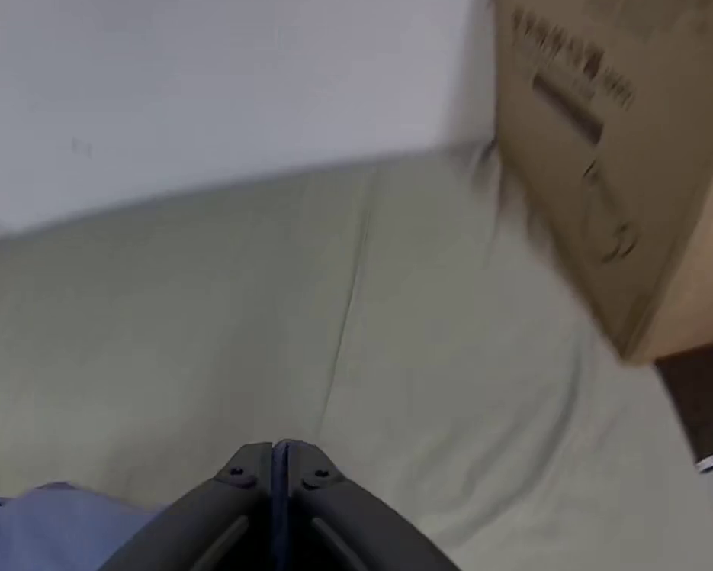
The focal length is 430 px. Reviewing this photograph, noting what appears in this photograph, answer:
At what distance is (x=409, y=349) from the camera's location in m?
0.555

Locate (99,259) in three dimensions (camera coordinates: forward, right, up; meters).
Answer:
(0.762, -0.511, 0.050)

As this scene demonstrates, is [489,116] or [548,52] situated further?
[489,116]

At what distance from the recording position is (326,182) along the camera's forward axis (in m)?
0.859

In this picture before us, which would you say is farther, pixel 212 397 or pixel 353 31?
pixel 353 31

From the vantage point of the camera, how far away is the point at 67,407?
1.699 feet

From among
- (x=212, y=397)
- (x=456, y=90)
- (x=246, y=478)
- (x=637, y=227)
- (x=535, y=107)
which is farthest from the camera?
(x=456, y=90)

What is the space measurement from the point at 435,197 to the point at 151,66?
2.022ft

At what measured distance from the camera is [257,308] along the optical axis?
2.069ft

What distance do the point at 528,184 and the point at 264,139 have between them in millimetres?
545

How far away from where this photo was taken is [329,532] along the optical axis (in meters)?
0.074

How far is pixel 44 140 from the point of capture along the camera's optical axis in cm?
78.4

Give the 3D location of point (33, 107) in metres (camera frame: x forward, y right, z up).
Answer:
(0.724, -0.703, 0.403)

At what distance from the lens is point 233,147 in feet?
2.876

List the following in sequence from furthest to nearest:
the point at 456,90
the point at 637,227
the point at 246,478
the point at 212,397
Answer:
the point at 456,90, the point at 212,397, the point at 637,227, the point at 246,478

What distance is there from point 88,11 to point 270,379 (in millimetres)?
776

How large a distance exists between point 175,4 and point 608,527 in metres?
1.023

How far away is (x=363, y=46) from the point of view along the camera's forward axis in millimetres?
767

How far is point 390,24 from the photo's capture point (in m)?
0.740

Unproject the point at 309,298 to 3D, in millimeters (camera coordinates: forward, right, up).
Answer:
(634, -69, -19)

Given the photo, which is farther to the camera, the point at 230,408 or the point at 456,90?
the point at 456,90

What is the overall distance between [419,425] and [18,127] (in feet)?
3.383

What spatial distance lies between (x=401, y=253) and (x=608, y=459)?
420 mm
